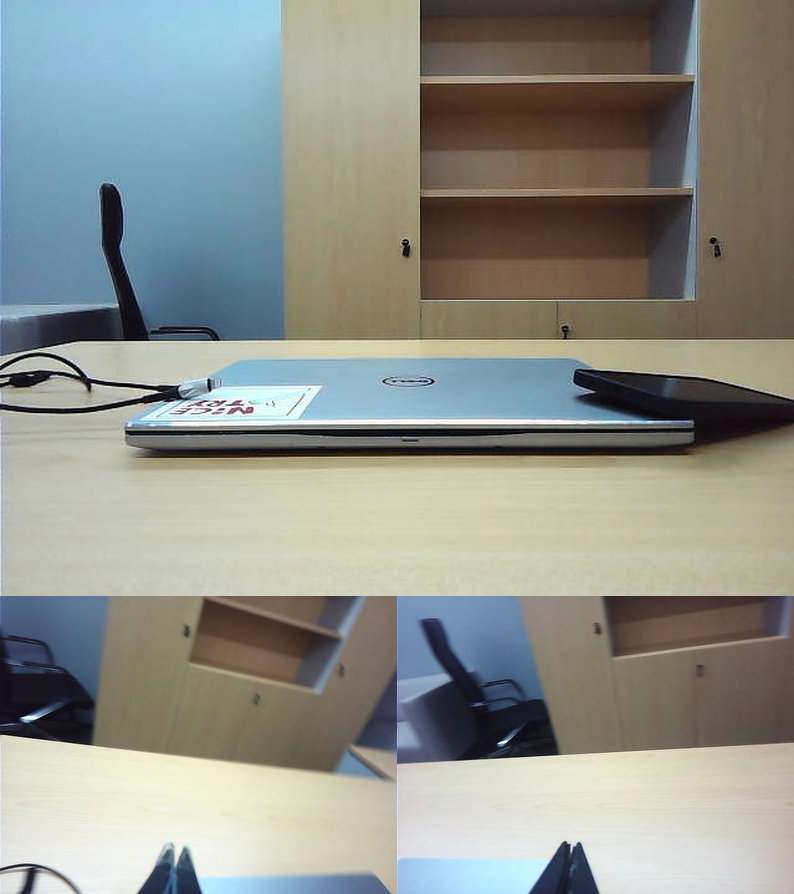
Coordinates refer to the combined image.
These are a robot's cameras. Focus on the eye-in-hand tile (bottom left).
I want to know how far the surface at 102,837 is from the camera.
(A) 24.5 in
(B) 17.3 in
B
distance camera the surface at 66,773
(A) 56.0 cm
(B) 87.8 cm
A
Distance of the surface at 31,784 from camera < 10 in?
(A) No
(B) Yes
A
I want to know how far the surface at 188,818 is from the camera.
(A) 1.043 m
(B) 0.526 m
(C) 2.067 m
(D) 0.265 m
B
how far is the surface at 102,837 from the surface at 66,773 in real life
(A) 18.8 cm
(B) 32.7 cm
A
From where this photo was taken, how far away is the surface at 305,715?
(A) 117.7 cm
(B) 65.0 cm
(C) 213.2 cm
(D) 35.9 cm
C
